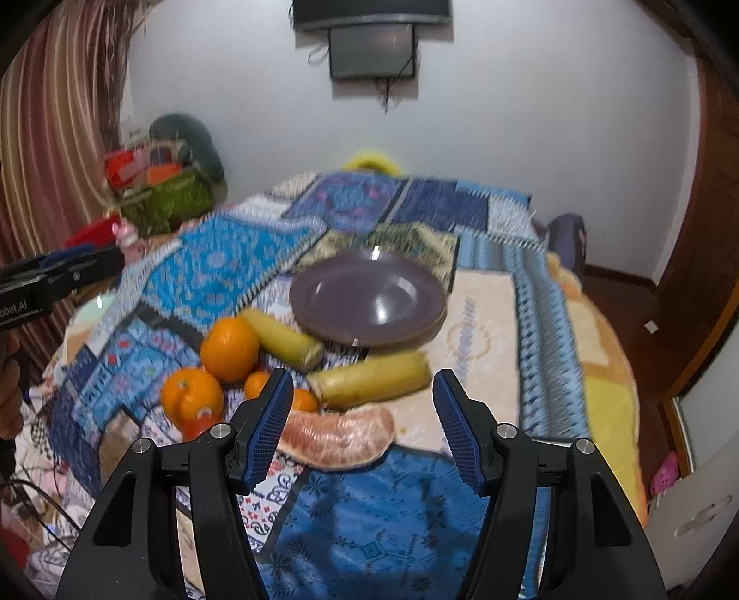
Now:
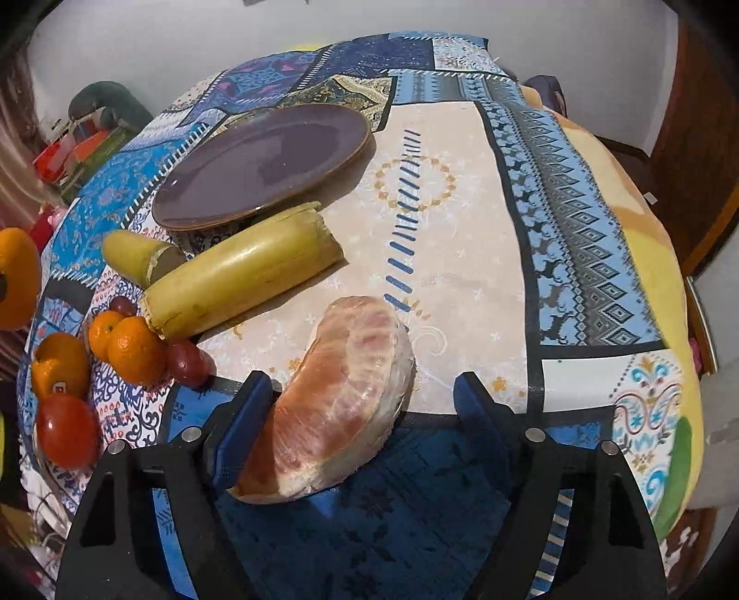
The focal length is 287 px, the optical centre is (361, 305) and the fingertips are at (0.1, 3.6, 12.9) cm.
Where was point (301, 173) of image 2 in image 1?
[405, 322]
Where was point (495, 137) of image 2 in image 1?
[519, 311]
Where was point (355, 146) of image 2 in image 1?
[439, 314]
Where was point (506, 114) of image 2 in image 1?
[530, 289]
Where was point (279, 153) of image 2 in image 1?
[386, 297]
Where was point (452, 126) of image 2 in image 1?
[495, 298]
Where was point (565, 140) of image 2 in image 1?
[564, 312]
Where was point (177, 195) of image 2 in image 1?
[308, 302]
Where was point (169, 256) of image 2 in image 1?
[320, 353]
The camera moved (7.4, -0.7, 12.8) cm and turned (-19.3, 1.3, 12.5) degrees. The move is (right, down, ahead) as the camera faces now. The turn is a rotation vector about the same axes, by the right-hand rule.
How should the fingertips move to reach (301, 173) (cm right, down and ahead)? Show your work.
In image 1: (405, 322)
Lens distortion: small
Corrected for the turn = (405, 322) rotated by (19.3, -1.3, -12.5) degrees = (392, 214)
Disparity in x = 392 - 301 = 91 px
Pixels from centre = 392 - 361 = 31 px
Depth = (focal length * move right - pixels from centre * move ahead) / disparity = (287 * 7.4 - 31 * 12.8) / 91 = (2123.8 - 396.8) / 91 = 1727 / 91 = 19.0 cm
Right of the camera: about -4.3 cm
Down from the camera: about -9.7 cm
Offset = (right, down, depth) - fingertips = (-4.3, -9.7, 19.0) - (0.1, 3.6, 12.9) = (-4.4, -13.3, 6.1) cm
Would closing now pinch that exact spot? no
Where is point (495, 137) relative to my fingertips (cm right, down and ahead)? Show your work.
In image 1: (519, 311)
Lens distortion: too large to triangulate
Depth: about 18.6 cm
Right of the camera: about 11.0 cm
Down from the camera: about -13.8 cm
Offset = (right, down, depth) - fingertips = (11.0, -13.8, 18.6) - (0.1, 3.6, 12.9) = (10.9, -17.4, 5.7) cm
Would closing now pinch that exact spot? no
